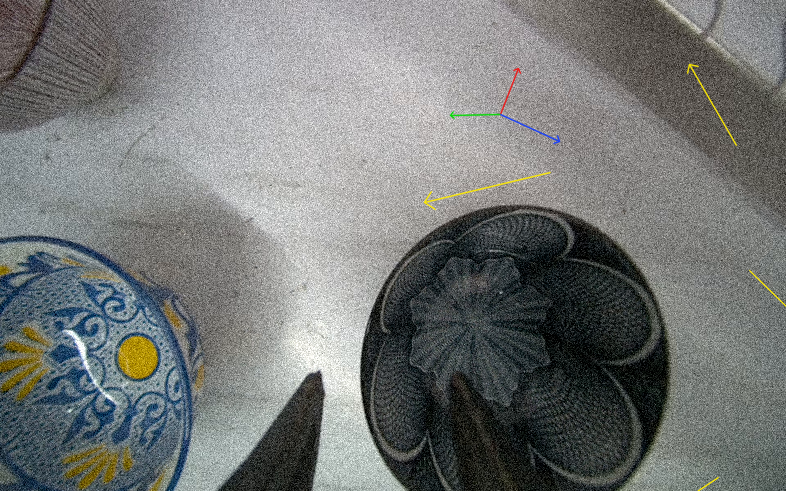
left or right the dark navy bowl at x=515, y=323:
Right
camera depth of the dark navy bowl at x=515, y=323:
14.8 cm
